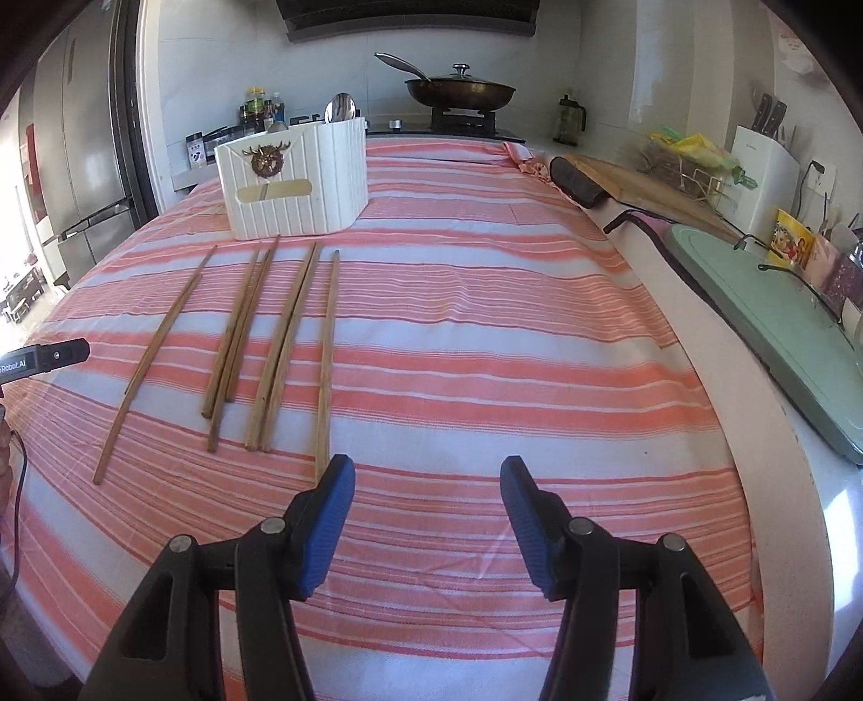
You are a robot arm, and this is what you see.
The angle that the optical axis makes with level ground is 43 degrees.
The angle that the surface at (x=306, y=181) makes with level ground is 89 degrees.
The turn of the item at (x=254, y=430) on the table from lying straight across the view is 85 degrees.
